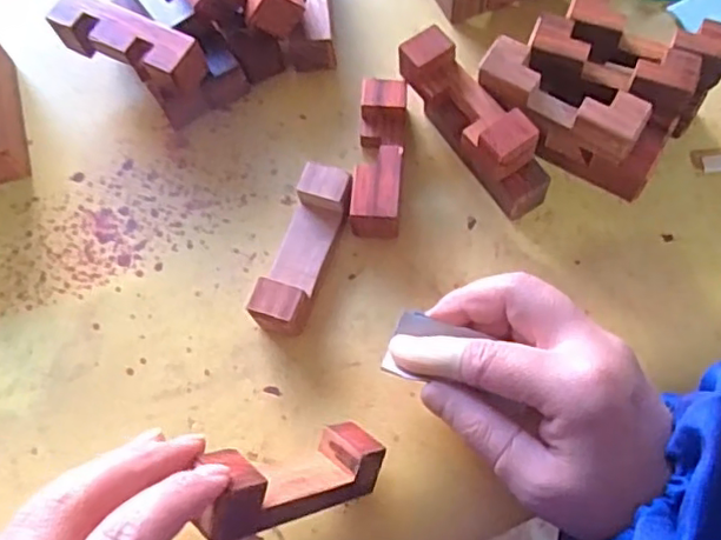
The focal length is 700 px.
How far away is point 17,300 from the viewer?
338mm

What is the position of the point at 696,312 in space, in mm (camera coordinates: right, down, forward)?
(152, 19, 307)

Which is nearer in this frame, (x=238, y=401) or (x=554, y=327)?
(x=554, y=327)

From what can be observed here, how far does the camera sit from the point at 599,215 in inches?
12.97

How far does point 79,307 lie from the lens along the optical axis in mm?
335

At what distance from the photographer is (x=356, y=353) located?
0.316 m

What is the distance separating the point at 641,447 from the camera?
24.1 cm

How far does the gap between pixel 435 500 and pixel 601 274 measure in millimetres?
127

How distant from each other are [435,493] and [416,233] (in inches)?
4.67

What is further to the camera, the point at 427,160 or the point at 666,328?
the point at 427,160

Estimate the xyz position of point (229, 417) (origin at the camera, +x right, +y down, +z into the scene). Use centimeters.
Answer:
(-5.7, 6.4, 31.1)

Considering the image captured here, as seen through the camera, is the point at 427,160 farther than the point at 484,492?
Yes

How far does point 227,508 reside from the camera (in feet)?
0.756

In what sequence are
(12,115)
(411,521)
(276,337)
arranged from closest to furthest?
1. (411,521)
2. (276,337)
3. (12,115)

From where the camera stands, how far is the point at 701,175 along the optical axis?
1.086 ft

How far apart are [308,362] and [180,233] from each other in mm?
92

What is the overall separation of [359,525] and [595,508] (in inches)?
3.85

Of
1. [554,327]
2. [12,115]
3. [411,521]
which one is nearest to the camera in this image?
[554,327]

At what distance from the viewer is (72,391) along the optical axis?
12.59 inches

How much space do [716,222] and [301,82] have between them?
22.0cm

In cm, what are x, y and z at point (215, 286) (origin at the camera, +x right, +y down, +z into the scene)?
(-6.8, 0.8, 33.4)

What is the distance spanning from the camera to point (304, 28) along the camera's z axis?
355 millimetres

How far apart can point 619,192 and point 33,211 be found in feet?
0.934
